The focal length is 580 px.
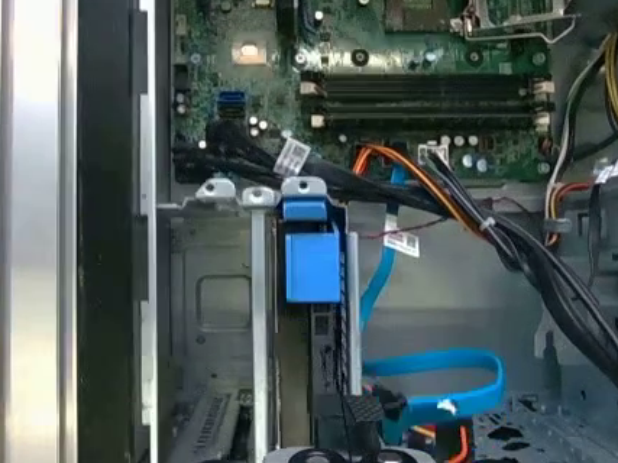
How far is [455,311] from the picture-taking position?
15.22 inches

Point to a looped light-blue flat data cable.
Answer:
[463,359]

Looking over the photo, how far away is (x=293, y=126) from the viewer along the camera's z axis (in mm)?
362

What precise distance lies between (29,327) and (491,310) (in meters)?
0.304

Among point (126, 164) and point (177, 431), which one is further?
point (177, 431)

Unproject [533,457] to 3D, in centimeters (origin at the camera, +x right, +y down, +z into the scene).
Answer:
(11.6, 11.7, 30.1)

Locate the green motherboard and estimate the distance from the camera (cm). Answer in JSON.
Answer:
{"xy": [411, 22], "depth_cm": 36.5}

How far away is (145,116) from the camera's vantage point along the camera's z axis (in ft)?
0.689

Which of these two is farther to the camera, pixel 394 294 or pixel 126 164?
pixel 394 294

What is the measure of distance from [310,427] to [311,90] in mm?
199

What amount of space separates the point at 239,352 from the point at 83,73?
0.223 metres

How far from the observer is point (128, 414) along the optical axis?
20.5 cm

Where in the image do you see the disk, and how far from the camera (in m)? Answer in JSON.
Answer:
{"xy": [313, 264], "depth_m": 0.223}

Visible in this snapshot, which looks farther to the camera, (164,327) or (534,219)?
(534,219)

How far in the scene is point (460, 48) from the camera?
368 mm

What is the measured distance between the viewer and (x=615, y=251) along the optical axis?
0.308 meters

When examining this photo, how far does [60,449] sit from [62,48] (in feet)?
0.864

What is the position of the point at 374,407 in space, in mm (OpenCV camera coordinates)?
(18, 49, 162)

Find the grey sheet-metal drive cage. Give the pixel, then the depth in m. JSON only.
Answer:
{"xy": [210, 282], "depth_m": 0.376}

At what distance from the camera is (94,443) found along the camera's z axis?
20.3 cm

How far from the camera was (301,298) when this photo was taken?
0.223 meters
